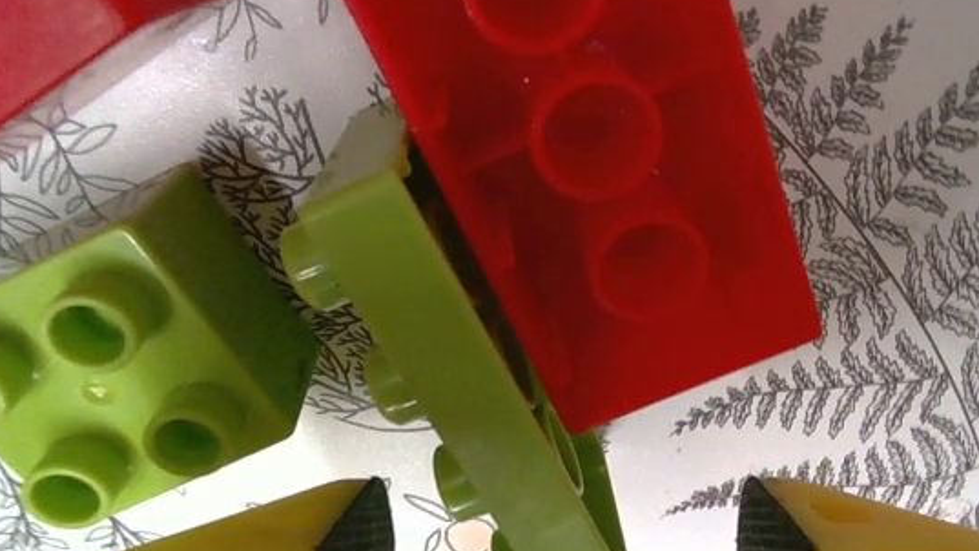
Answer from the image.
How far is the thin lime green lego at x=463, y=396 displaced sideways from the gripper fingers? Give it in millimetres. left by 10
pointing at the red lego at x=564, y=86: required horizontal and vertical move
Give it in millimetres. left by 1, then up by 57
